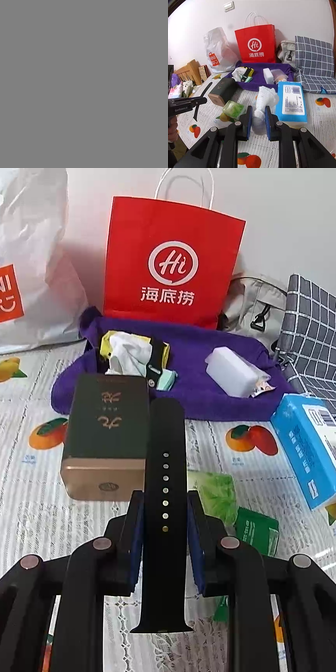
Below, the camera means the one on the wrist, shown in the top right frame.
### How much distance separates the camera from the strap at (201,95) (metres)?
0.211

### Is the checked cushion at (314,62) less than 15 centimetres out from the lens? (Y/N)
N

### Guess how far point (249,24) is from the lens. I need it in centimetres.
45.9

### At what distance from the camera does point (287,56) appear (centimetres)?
42.3

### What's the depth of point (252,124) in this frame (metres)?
0.100

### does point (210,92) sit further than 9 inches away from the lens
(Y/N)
Y

